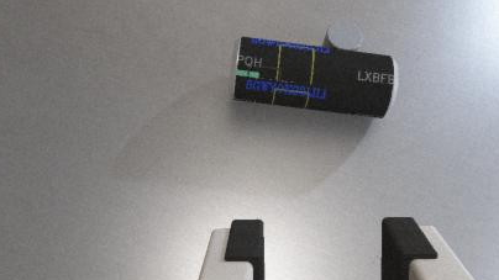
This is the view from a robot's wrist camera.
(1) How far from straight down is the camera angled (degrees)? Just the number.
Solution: 26
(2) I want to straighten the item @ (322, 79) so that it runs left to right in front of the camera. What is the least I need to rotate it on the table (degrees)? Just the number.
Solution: 6
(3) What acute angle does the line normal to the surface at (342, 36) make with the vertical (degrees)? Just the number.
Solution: 0
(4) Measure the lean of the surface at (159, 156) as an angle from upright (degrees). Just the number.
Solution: 90
